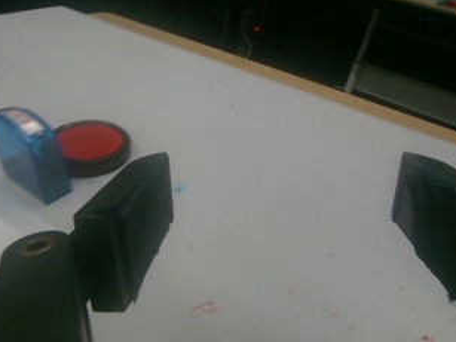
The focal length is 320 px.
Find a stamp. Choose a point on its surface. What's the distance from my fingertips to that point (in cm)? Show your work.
Where the fingertips would meet: pixel (283, 188), depth: about 11.2 cm
Stamp: pixel (27, 156), depth: about 21.0 cm
Forward = object depth - fingertip depth = 21.0 - 11.2 = 9.8 cm
Right of the fingertips: about -15.9 cm
Down from the fingertips: about -1.3 cm
Distance = sqrt(forward^2 + right^2 + down^2) = sqrt(9.8^2 + (-15.9)^2 + (-1.3)^2) = 18.7 cm
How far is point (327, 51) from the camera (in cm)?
167.9
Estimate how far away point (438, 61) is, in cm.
146.1
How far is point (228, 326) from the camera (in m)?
0.182
